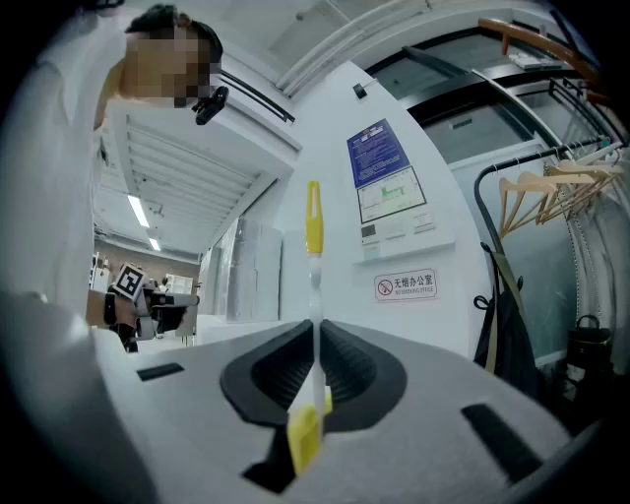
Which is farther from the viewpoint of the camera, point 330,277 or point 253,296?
point 253,296

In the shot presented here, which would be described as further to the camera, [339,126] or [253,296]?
[339,126]

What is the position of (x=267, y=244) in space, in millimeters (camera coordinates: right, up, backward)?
(-361, 22, -1050)

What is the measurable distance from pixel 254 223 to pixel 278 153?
0.780 metres

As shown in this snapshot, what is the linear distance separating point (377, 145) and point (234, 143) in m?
1.157

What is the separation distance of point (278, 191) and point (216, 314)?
4.266 ft

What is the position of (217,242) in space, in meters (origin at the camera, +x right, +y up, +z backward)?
(-2.312, 0.117, -3.066)

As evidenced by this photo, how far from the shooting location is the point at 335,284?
2.515 feet

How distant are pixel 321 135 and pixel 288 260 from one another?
3.985 ft

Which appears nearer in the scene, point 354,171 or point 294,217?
point 354,171

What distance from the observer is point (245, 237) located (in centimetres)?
93.6

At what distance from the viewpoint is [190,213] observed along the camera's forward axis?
2329 mm

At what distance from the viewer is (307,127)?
1.489 m

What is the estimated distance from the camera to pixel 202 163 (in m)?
1.411

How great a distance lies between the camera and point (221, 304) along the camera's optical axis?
2.671 feet

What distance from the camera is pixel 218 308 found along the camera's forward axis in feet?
2.881

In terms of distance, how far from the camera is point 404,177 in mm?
586

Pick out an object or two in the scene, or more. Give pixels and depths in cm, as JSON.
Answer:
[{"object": "brush", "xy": [313, 232], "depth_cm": 13.1}]
